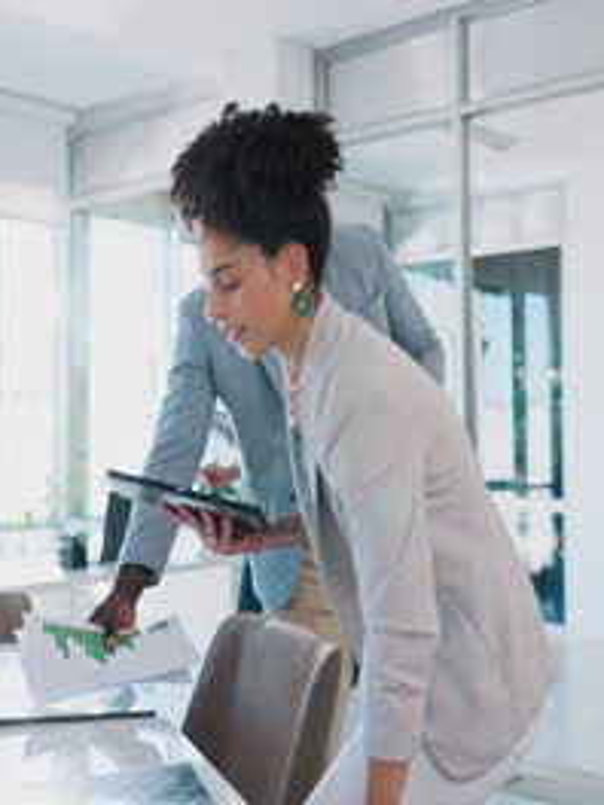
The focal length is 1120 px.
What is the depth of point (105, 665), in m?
1.88
